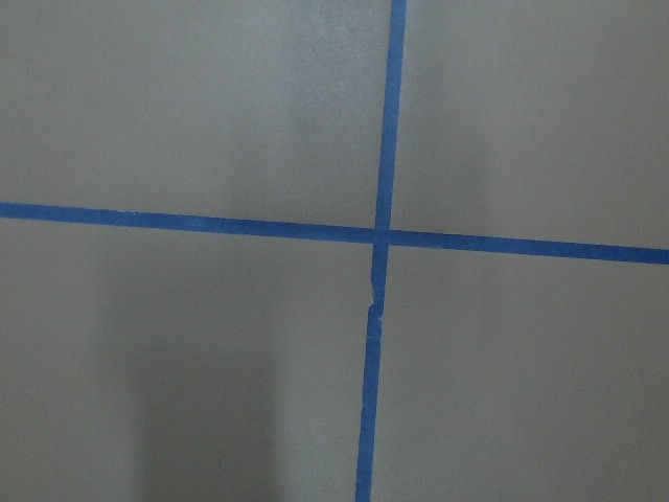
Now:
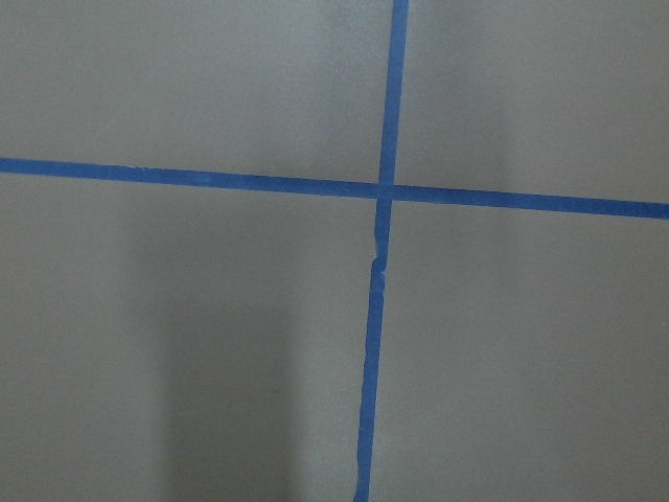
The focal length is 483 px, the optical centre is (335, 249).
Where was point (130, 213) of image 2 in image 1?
[118, 259]
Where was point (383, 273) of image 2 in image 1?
[379, 319]
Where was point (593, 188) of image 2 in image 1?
[584, 234]
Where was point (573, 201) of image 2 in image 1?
[566, 246]
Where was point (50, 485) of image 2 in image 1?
out of view
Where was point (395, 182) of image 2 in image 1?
[391, 227]
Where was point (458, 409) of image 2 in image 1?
[457, 458]
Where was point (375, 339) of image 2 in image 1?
[372, 387]
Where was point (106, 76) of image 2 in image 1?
[96, 119]
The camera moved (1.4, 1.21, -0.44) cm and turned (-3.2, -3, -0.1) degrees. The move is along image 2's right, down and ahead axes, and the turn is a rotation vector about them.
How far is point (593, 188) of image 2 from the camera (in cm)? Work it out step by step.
Match in image 1: (584, 234)
Lens distortion: small
With the camera's turn undone = (584, 234) rotated by (3.2, 3, 0.1) degrees = (618, 207)
Shift in x = 618 - 593 = 25 px
Pixels from centre = 618 - 335 = 283 px
Depth = (focal length × move right - pixels from centre × move ahead) / shift = (483 × 1.4 - 283 × (-0.44)) / 25 = (676.2 - (-124.52)) / 25 = 800.72 / 25 = 32.0 cm
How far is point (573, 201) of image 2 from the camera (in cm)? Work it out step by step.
Match in image 1: (566, 246)
Lens distortion: small
With the camera's turn undone = (566, 246) rotated by (3.2, 3, 0.1) degrees = (598, 219)
Shift in x = 598 - 573 = 25 px
Pixels from centre = 598 - 335 = 263 px
Depth = (focal length × move right - pixels from centre × move ahead) / shift = (483 × 1.4 - 263 × (-0.44)) / 25 = (676.2 - (-115.72)) / 25 = 791.92 / 25 = 31.7 cm
